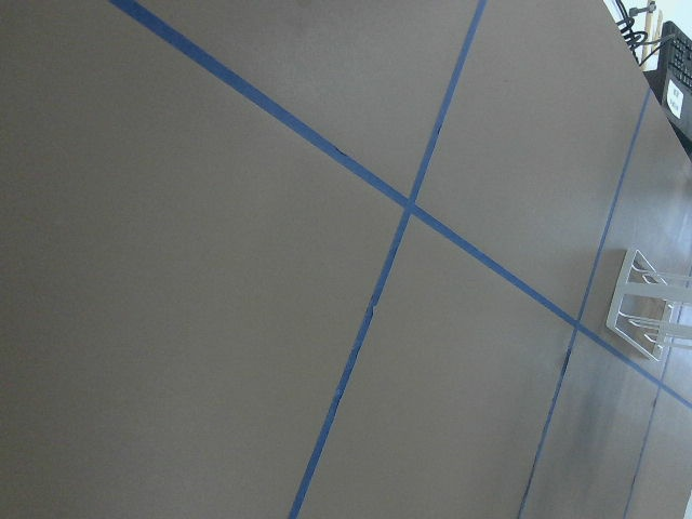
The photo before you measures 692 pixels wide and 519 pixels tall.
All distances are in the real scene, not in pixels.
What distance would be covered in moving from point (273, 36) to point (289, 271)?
6.96 inches

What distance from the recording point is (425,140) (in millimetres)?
483

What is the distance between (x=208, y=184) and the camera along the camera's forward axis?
35.1 centimetres

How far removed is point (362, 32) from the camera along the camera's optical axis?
0.421 m

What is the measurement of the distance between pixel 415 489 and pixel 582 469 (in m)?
0.405

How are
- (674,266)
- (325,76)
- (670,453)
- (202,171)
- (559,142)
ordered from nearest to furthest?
(202,171) < (325,76) < (559,142) < (674,266) < (670,453)

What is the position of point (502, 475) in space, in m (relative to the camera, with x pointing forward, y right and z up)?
(0.641, 0.199, -0.272)

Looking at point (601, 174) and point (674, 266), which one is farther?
point (674, 266)

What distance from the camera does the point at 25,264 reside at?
28.7 centimetres

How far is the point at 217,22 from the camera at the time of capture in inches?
13.47

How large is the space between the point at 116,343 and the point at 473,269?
37.2 centimetres

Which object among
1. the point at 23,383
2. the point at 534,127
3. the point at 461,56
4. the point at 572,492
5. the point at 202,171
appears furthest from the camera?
the point at 572,492

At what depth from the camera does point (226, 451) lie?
1.258ft

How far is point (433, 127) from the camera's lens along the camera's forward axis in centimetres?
48.7

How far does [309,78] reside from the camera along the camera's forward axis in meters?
0.393

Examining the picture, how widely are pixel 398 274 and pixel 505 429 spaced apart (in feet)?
0.967

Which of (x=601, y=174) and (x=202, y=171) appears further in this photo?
(x=601, y=174)

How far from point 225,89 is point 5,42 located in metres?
0.129

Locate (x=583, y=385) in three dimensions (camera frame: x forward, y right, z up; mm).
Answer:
(761, 359, -186)

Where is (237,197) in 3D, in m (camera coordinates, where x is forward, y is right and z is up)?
(0.366, -0.079, 0.047)

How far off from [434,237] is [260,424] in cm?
24.5

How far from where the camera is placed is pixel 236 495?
1.291 ft

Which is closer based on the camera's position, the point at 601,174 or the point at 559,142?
the point at 559,142
